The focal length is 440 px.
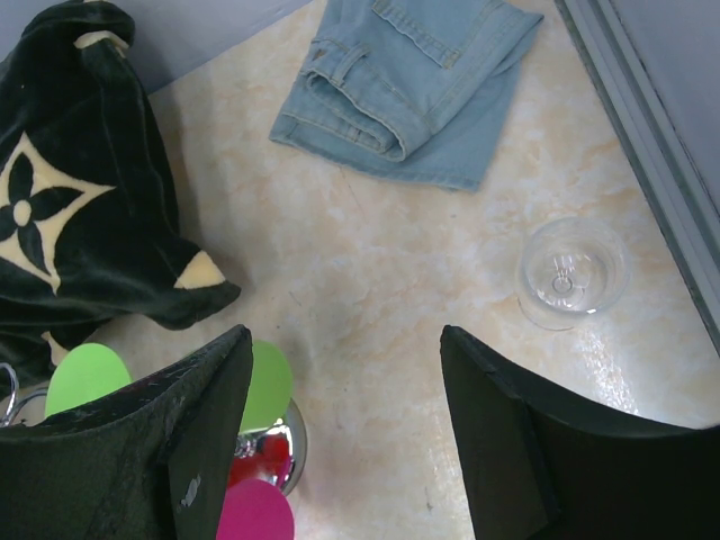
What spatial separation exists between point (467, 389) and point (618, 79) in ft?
1.442

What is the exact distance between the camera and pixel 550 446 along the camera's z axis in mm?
69

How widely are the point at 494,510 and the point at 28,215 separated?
18.88 inches

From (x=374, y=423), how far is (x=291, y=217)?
0.839 ft

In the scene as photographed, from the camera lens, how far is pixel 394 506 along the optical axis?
44.4 centimetres

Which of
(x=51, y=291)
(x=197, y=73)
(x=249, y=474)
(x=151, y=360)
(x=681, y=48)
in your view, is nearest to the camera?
(x=681, y=48)

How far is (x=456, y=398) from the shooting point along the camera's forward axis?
12.8 centimetres

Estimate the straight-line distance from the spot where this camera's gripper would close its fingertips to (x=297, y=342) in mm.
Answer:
370

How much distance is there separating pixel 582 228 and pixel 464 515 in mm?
306

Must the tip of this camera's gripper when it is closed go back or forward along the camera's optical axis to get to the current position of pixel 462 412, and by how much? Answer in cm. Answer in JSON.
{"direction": "back", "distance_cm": 2.8}

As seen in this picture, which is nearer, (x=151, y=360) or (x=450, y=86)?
(x=450, y=86)

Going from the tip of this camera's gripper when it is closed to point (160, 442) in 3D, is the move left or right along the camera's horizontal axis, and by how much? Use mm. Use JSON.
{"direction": "left", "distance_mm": 31}

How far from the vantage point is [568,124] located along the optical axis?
0.438 metres

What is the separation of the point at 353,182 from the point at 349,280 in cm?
11.4

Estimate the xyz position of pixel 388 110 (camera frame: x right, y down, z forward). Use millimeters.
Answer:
(30, -169, 455)

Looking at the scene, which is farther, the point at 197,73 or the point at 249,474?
the point at 197,73

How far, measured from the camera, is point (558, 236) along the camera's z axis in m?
0.261

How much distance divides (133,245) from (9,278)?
0.134m

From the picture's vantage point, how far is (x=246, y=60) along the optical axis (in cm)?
59.5

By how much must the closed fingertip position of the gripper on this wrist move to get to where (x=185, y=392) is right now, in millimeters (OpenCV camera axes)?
(-32, 4, -60)

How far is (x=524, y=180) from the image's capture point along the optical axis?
17.53 inches

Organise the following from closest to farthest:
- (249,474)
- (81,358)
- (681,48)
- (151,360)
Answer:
1. (81,358)
2. (681,48)
3. (249,474)
4. (151,360)

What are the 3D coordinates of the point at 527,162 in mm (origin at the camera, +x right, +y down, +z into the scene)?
(170, -113, 447)

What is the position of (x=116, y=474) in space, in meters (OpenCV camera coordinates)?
(-0.035, 0.029, 0.062)

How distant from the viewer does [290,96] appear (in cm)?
51.6

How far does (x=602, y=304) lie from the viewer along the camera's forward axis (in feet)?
0.840

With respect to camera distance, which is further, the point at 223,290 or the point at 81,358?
the point at 223,290
